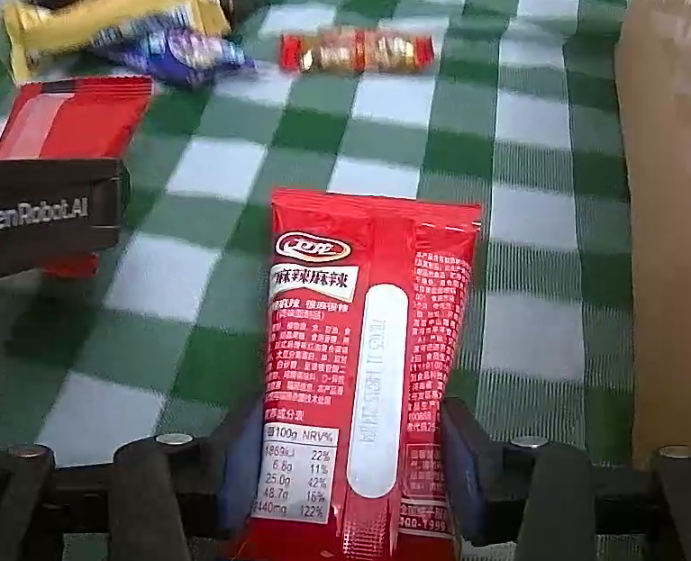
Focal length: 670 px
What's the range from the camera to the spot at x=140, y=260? Around 22.8 cm.
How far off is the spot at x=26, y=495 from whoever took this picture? 7.7 cm from the camera.
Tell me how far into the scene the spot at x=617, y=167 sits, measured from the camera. The spot at x=617, y=167 sits about 26.3 cm away.
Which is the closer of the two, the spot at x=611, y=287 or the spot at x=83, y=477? The spot at x=83, y=477 is closer.
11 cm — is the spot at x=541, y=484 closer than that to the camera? Yes
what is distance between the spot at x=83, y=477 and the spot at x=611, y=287 They're about 18.7 cm apart.
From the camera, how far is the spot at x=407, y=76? That's 29.7 cm.
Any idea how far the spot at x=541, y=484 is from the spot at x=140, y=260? Somewhere around 17.7 cm.
